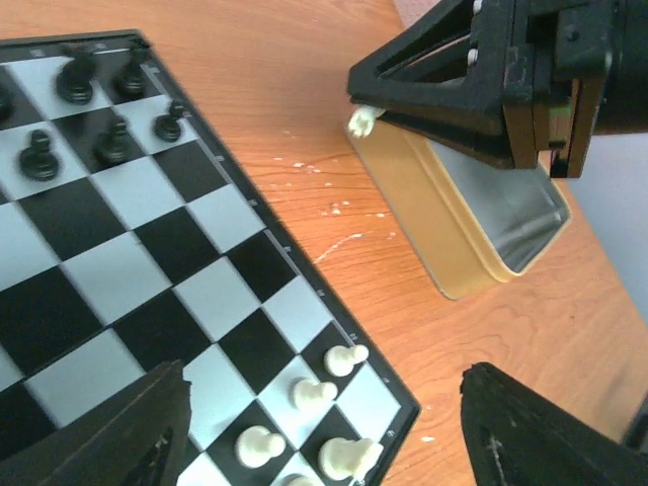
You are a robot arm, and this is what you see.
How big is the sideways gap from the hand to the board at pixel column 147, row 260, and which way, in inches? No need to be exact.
3 inches left to line up with the board.

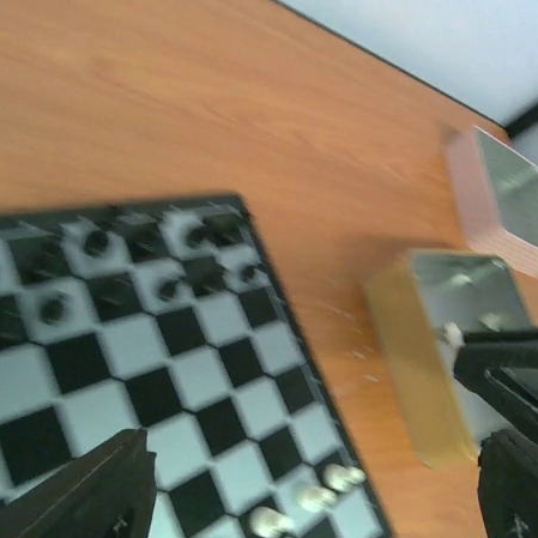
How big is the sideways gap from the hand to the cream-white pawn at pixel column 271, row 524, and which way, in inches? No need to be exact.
1 inch left to line up with the cream-white pawn at pixel column 271, row 524.

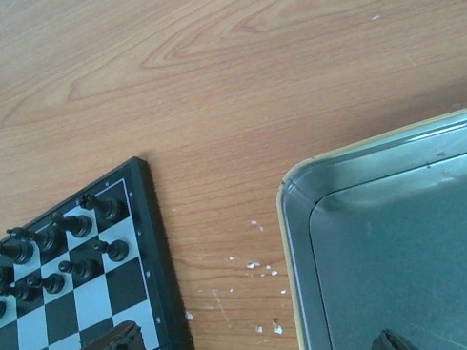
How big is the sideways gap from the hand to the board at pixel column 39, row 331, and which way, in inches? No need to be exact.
7 inches left to line up with the board.

